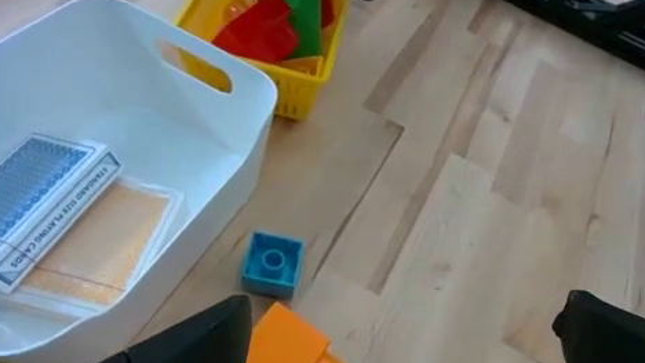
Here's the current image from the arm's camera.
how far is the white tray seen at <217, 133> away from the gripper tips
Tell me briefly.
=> About 24.9 centimeters.
